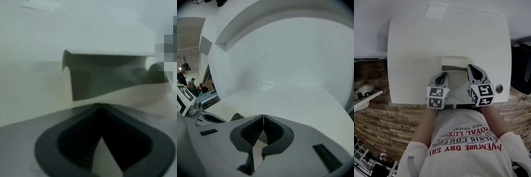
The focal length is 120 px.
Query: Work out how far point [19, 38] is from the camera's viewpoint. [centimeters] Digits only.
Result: 18.7
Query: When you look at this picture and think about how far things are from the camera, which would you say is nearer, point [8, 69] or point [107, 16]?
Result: point [8, 69]
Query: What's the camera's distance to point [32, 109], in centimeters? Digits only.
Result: 12.5
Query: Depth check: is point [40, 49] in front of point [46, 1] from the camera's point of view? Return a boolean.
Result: true
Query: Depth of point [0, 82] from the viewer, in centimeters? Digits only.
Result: 12.9
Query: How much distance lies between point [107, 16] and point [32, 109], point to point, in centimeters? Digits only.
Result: 42.8
